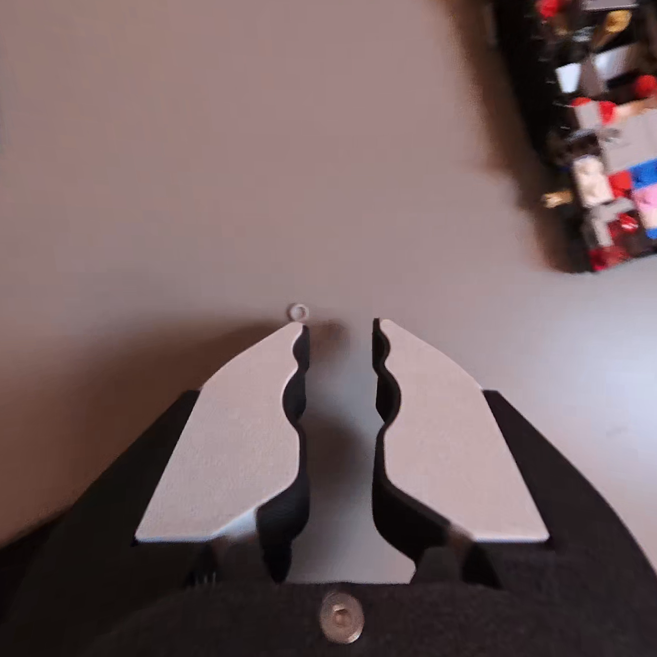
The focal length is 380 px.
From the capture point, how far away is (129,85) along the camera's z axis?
0.177m

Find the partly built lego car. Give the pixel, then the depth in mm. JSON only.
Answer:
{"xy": [614, 83], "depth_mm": 155}

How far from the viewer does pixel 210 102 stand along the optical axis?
0.567ft

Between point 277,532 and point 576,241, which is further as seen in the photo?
point 576,241

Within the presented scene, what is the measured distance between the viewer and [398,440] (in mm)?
79

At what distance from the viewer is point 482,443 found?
0.077 meters

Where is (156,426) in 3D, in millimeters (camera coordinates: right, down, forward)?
(-38, 22, 84)

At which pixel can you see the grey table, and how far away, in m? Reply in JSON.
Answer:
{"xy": [183, 142], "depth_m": 0.173}

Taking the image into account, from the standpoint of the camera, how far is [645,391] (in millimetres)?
148

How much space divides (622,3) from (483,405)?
0.152m

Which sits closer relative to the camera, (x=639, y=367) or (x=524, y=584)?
(x=524, y=584)

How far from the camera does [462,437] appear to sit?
79mm

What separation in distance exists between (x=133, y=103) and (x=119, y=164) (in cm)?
2.7

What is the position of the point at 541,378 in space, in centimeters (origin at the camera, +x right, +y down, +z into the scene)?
(8.8, 2.1, 15.3)

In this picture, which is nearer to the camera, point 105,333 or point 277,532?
point 277,532

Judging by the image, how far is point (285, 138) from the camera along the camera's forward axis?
0.169m

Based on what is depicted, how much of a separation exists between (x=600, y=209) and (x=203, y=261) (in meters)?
0.156

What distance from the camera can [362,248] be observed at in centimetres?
16.3

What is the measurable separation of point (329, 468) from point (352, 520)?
0.024 m
